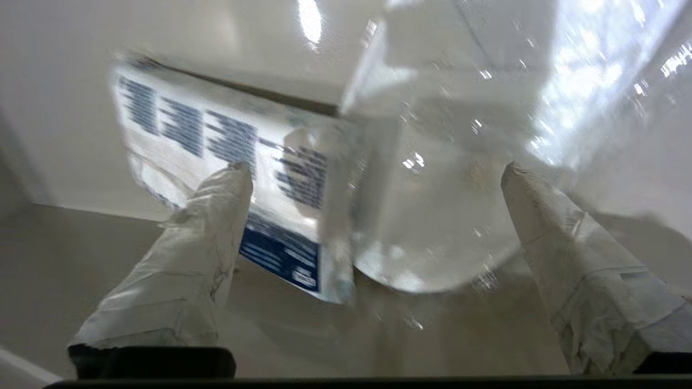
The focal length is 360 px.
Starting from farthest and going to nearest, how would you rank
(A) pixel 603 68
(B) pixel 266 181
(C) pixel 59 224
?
(C) pixel 59 224 > (B) pixel 266 181 > (A) pixel 603 68

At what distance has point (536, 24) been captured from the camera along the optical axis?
14.2cm

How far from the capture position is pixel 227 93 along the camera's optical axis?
20.3 centimetres

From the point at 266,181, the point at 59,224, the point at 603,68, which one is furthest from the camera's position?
the point at 59,224

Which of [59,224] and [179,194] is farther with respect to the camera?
[59,224]

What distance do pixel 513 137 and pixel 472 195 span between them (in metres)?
0.04

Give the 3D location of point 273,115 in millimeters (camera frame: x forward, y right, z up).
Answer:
(180, -36, 40)

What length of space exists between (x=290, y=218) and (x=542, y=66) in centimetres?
13.7

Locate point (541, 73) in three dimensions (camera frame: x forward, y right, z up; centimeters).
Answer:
(15.0, 8.3, 5.1)

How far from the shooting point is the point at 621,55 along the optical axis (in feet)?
0.45

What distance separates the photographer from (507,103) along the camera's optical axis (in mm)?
160

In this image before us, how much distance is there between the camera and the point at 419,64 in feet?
0.55

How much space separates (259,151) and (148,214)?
21.3 centimetres

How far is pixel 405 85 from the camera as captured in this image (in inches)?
6.83

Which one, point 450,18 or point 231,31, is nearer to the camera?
point 450,18

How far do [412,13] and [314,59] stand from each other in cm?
6.1

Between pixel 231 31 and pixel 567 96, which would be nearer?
pixel 567 96

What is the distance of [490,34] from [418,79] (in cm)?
3.6

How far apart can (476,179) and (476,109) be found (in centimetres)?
3.6

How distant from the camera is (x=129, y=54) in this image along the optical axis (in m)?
0.27

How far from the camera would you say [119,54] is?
271 mm

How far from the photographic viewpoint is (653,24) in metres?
0.13

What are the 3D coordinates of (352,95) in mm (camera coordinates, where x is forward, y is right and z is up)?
(187, 3, 52)
